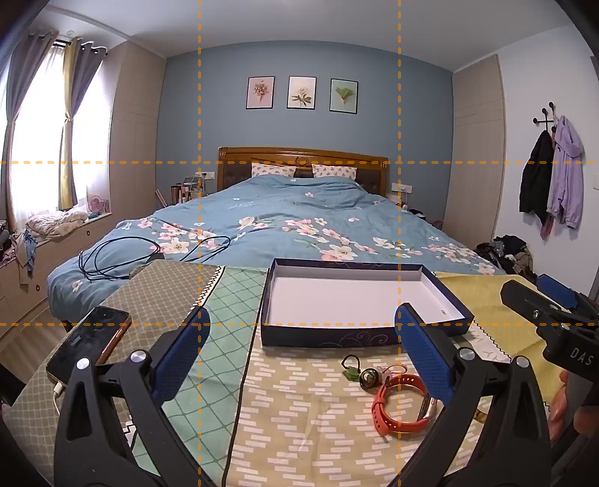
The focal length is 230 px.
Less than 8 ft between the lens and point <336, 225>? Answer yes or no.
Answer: Yes.
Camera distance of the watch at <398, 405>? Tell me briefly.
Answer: Maybe 0.6 ft.
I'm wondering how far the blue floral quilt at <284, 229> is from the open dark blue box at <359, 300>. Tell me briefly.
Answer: Roughly 1.6 ft.
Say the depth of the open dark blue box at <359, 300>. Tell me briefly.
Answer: Roughly 1.2 ft from the viewpoint.
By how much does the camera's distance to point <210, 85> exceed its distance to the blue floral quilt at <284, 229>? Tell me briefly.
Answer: I'd say 4.2 ft.
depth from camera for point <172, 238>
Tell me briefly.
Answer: It's about 2.7 ft away.
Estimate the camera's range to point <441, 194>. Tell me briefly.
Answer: Estimated at 7.8 ft.
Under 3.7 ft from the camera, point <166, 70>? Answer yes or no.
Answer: No.
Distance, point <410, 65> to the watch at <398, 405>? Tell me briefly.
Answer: roughly 10.1 ft
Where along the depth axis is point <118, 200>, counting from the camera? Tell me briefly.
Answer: The camera is 6.0 ft from point <118, 200>.
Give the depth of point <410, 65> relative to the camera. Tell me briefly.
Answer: It's about 6.2 ft away.
